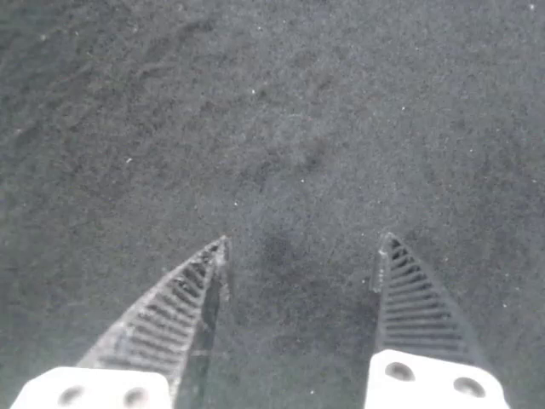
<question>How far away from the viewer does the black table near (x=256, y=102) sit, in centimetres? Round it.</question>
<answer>Around 15 cm.</answer>
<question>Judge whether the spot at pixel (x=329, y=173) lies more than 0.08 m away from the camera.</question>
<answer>Yes.</answer>
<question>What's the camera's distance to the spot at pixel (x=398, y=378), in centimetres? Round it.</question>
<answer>Around 8 cm.</answer>
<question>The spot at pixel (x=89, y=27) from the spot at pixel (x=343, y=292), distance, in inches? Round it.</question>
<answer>Around 5 in.</answer>
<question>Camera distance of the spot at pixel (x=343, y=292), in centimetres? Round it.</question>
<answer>Around 15 cm.</answer>
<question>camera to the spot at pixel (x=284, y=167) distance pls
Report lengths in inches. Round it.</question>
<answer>Around 6 in.</answer>
